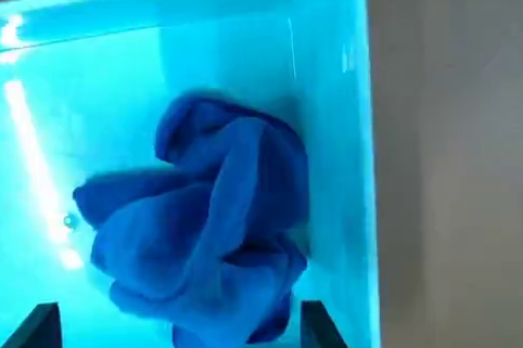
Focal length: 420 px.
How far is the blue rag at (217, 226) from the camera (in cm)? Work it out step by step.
Real size ≈ 13.0 cm
Edges: (123, 310), (303, 150)
Apparent size = √((303 − 123)² + (310 − 150)²) = 241 px
Depth = focal length × real size / apparent size = 420 × 13.0 / 241 = 22.7 cm
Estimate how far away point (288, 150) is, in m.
0.227
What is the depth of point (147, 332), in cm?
29.0
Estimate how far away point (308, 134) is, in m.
0.234
